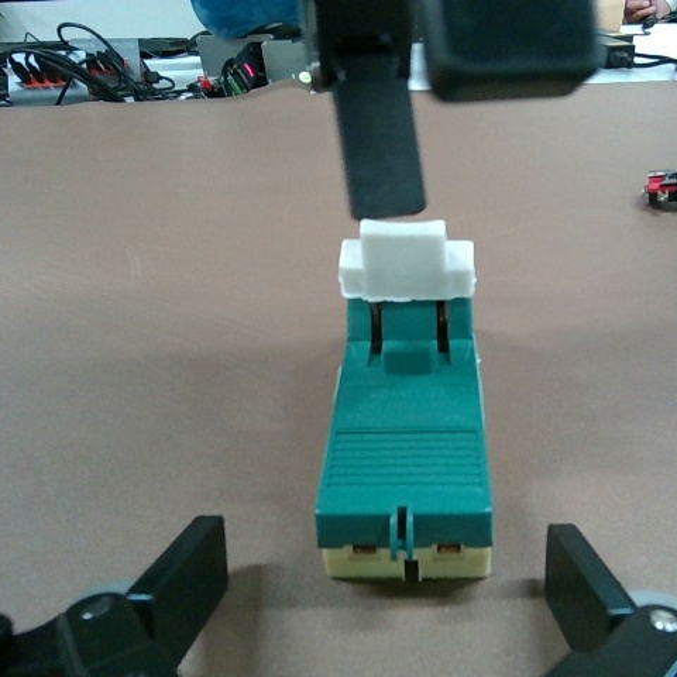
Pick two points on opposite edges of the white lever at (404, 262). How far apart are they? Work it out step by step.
Physical size ≈ 4.4 cm
Edge pixels: (339, 262), (473, 262)
Size in pixels = 473 - 339 = 134 px
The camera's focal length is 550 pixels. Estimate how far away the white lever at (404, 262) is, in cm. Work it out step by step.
Distance from the camera = focal length * physical size / size in pixels = 550 * 4.4 / 134 = 18.1 cm
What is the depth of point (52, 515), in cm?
16.7
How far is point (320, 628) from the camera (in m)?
0.14
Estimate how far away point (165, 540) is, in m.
0.16
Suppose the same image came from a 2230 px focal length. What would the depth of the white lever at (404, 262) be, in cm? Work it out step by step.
Distance from the camera = focal length * physical size / size in pixels = 2230 * 4.4 / 134 = 73.2 cm
